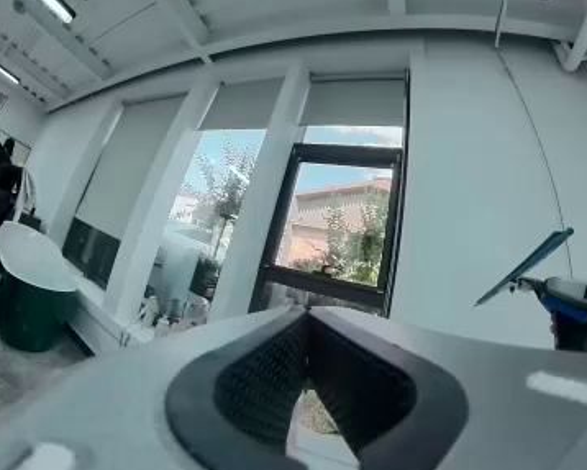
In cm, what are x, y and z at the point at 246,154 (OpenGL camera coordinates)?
(-38.5, 64.5, -191.0)

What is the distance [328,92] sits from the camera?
1.615m

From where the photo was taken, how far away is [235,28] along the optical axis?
167.1 centimetres

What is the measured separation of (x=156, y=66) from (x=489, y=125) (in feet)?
9.871

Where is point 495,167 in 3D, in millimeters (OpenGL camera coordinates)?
(1004, 296, -977)

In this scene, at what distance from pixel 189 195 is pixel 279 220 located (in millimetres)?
1010

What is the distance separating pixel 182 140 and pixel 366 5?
68.86 inches

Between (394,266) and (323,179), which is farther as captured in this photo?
(323,179)

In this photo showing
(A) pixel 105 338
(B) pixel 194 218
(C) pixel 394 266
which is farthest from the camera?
(B) pixel 194 218

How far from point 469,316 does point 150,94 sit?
3544mm

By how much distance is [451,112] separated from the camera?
3.588ft

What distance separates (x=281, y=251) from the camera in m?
1.614

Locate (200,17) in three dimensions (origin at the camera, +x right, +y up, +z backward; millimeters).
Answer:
(-856, 1883, -1591)

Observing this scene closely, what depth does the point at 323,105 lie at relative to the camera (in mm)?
1596

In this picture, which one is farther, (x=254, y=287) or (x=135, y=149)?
(x=135, y=149)

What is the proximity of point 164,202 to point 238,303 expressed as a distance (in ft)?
3.361

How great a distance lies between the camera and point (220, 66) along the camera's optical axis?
1849 millimetres

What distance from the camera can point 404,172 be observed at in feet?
4.320

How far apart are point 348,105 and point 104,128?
3034 mm

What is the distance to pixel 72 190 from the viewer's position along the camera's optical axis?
237.5 cm

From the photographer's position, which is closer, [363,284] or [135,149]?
[363,284]

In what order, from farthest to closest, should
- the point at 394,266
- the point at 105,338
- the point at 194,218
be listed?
1. the point at 194,218
2. the point at 105,338
3. the point at 394,266

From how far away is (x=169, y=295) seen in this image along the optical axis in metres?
1.980
